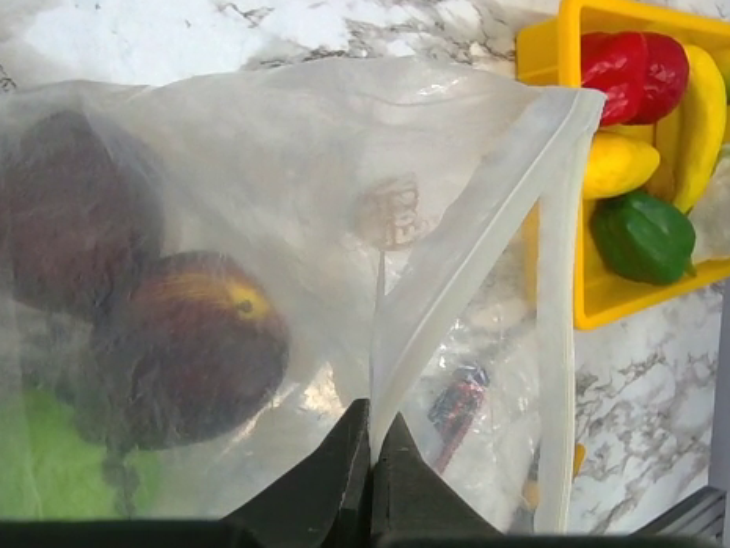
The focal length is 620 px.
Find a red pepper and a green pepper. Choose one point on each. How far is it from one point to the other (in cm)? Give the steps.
Red pepper: pixel (613, 57), depth ~ 45.8 cm
Green pepper: pixel (644, 237), depth ~ 53.8 cm
Gap across the image ~ 13.3 cm
Depth gap = 53.8 - 45.8 = 8.0 cm
Distance = sqrt(gap across the image**2 + depth gap**2) = sqrt(13.3**2 + 8.0**2) = 15.5 cm
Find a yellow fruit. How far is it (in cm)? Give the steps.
Location: (624, 162)
Opposite edges: (615, 195), (628, 137)
Apparent size = sqrt((628 - 615)**2 + (195 - 137)**2) = 59 px
Actual size ~ 4.8 cm
Distance from the camera = focal length * actual size / apparent size = 620 * 4.8 / 59 = 50.4 cm
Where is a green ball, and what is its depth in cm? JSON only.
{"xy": [27, 468], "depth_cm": 27.9}
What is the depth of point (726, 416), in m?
0.85
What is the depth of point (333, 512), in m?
0.08
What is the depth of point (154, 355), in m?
0.28
